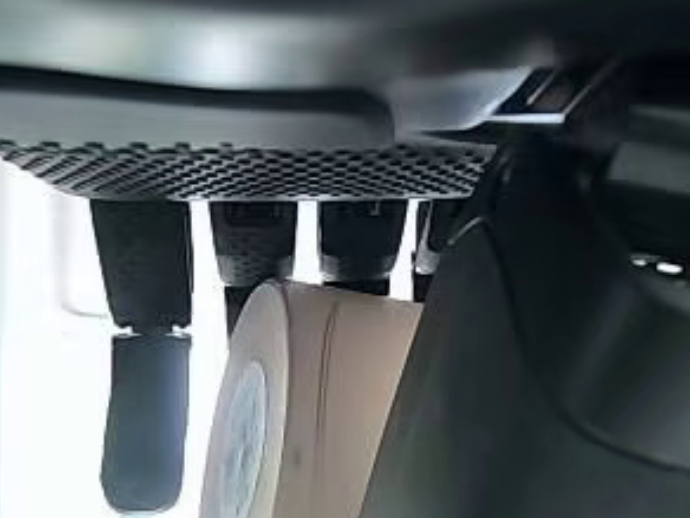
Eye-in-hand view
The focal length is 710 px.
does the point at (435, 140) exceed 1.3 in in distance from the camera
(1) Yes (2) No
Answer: (1) Yes
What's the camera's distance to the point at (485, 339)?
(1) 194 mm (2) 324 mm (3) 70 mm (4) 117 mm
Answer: (3) 70 mm
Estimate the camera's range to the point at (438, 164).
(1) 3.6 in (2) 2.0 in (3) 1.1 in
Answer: (1) 3.6 in
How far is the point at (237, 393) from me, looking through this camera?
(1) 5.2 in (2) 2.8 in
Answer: (1) 5.2 in
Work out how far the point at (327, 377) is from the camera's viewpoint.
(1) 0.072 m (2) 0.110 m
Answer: (2) 0.110 m
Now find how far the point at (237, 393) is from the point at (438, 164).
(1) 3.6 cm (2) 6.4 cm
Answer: (2) 6.4 cm
